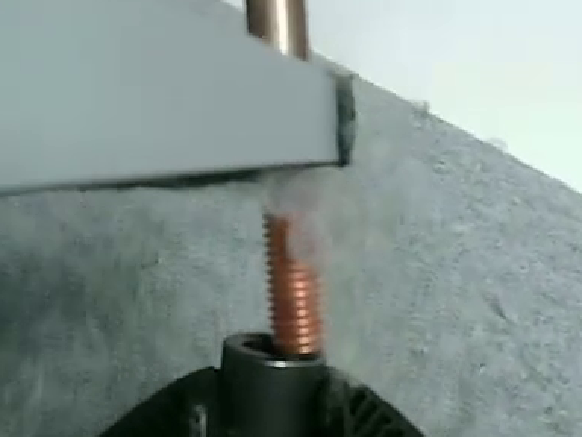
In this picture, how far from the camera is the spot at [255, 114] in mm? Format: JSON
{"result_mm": 89}
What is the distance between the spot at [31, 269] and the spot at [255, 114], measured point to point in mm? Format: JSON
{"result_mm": 218}
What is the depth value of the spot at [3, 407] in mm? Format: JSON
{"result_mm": 226}
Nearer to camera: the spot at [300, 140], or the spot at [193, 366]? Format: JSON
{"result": "spot at [300, 140]"}
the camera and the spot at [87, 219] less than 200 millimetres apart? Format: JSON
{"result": false}
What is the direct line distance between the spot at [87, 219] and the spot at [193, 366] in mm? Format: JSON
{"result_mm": 97}
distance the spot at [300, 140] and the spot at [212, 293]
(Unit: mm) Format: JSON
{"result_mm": 203}
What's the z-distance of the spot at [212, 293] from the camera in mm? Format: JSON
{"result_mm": 292}
